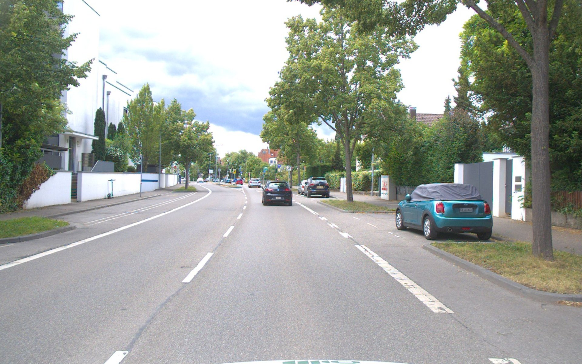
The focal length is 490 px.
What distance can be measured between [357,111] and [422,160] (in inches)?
175

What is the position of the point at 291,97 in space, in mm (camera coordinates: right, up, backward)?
(-239, 4083, -25809)

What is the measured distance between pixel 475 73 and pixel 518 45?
7.76m

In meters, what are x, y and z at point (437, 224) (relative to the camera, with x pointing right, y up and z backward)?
(3.66, -1.13, -12.63)

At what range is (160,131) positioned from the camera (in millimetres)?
51694

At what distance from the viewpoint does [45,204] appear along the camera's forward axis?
874 inches

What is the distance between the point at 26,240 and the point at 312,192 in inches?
1155

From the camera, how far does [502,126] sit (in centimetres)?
1540

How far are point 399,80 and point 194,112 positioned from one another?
1336 inches

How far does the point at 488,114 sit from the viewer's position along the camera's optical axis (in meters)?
16.5

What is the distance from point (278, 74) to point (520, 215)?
1382cm

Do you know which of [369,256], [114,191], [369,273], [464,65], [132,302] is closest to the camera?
[132,302]

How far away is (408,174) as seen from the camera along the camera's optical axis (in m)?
29.2

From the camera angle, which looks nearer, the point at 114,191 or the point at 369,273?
the point at 369,273

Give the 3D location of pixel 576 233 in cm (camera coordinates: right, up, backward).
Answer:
(740, -137, -1292)

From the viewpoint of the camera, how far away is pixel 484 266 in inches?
324

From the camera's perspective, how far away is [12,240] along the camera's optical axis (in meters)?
11.9

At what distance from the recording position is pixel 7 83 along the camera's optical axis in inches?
543

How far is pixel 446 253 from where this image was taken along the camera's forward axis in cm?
987

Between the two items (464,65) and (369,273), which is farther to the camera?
(464,65)

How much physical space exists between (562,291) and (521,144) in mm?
9300

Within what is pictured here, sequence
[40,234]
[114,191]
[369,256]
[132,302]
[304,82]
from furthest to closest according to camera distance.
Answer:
[114,191] → [304,82] → [40,234] → [369,256] → [132,302]

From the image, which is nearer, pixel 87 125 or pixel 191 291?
pixel 191 291
